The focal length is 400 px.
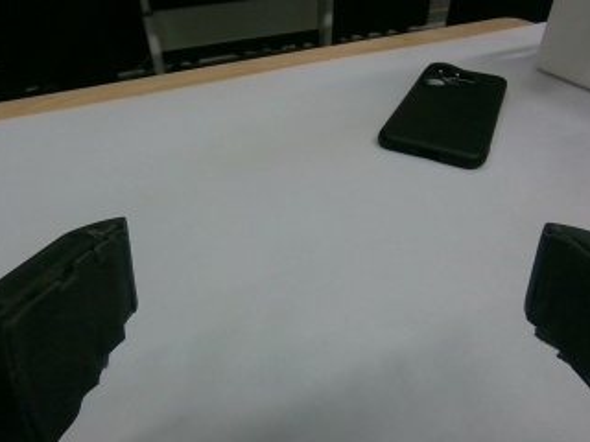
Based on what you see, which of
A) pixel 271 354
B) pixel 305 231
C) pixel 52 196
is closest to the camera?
pixel 271 354

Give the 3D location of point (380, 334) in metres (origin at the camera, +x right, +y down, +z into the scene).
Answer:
(0.038, 0.051, 0.179)

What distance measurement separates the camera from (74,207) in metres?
0.248

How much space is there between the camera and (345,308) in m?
0.191

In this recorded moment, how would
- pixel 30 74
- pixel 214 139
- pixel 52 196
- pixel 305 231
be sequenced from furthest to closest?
pixel 30 74 > pixel 214 139 > pixel 52 196 > pixel 305 231

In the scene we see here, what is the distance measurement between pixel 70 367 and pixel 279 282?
13.9 cm

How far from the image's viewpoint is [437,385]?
0.161 m

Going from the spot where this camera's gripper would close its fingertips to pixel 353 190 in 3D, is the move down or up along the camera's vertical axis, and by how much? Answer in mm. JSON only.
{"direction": "up", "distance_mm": 27}

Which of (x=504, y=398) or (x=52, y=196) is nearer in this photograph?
(x=504, y=398)

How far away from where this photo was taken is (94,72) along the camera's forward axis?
1552 mm

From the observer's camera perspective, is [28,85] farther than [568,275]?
Yes

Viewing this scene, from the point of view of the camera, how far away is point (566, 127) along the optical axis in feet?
1.064

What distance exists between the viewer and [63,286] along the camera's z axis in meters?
0.065

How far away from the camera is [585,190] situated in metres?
0.261

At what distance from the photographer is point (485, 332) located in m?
0.180

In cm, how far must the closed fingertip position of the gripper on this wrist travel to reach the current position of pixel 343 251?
10.7

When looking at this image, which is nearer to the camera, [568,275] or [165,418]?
[568,275]

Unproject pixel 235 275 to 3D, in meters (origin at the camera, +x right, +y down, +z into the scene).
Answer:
(-0.031, 0.028, 0.206)

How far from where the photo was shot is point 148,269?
0.685ft

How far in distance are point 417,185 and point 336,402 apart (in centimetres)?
15.9

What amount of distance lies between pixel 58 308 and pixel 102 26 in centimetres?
166.4

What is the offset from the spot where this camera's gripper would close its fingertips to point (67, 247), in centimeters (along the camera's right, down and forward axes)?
(-5.1, -0.3, -4.1)

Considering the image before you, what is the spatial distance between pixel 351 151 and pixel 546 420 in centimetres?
20.0

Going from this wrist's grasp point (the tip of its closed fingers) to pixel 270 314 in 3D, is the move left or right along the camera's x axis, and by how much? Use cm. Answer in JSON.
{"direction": "left", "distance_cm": 2.1}

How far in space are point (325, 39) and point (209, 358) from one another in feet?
6.069

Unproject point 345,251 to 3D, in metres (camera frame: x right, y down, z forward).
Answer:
(0.028, 0.017, 0.219)

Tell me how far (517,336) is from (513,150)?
0.563ft
